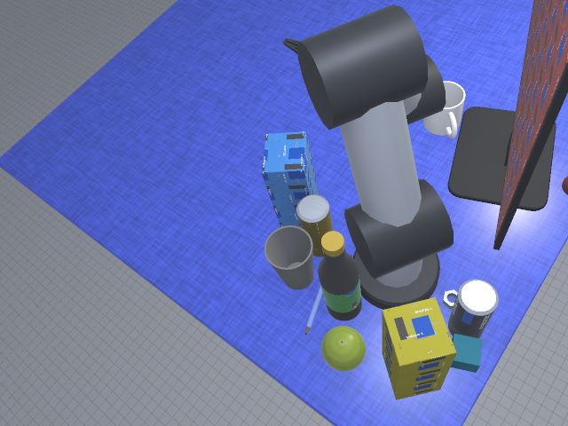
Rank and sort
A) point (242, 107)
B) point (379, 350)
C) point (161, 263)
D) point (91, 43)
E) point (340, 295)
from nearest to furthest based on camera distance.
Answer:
point (340, 295) → point (379, 350) → point (161, 263) → point (242, 107) → point (91, 43)

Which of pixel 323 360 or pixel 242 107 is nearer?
pixel 323 360

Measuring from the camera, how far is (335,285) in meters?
0.717

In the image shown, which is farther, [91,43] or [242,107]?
[91,43]

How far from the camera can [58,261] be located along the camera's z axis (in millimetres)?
1909

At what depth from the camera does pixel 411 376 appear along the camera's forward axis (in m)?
0.647

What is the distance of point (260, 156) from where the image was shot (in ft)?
3.439

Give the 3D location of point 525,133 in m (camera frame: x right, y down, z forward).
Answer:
(0.294, -0.096, 0.609)

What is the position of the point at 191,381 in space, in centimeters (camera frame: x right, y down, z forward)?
(-29.3, 53.2, 158.6)

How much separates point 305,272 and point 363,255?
0.384 feet

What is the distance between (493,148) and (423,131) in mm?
137

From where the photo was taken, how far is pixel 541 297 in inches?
60.47

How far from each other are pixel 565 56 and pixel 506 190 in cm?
28.3

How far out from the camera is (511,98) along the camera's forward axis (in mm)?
1017

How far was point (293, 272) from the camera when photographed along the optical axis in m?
0.792

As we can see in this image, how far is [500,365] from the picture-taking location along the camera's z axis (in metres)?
1.457

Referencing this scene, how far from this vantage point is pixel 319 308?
85.6 centimetres

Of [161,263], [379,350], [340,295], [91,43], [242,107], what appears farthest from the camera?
[91,43]

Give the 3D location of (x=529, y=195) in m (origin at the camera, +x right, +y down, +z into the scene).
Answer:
(0.434, -0.031, 0.888)

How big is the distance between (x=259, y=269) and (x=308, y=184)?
0.199m

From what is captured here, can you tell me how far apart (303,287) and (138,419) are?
97.6cm

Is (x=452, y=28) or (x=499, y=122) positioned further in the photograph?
(x=452, y=28)

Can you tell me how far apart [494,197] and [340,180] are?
0.283 meters
